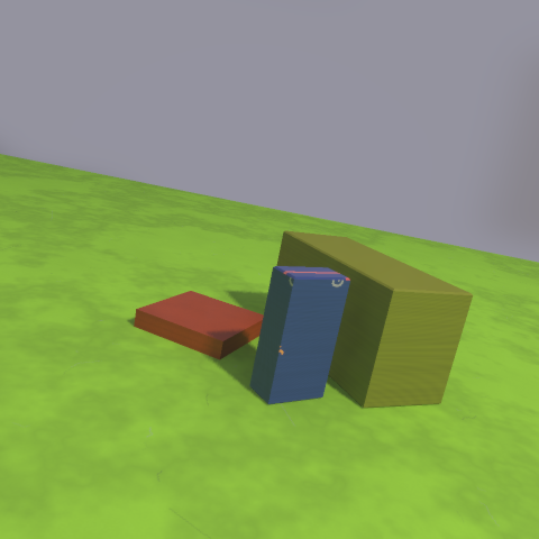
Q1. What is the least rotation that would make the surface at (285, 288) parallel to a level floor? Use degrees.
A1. 89

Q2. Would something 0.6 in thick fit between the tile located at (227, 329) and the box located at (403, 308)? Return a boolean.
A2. false

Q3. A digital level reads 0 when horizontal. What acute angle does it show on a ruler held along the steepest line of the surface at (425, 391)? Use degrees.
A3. 90

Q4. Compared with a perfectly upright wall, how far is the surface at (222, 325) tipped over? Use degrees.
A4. 90

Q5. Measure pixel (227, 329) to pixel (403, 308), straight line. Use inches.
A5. 3.5

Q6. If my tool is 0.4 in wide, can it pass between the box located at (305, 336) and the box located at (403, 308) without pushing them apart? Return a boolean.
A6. true

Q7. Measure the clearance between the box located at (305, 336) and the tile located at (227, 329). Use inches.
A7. 1.1

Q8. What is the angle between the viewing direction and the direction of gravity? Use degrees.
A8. 76

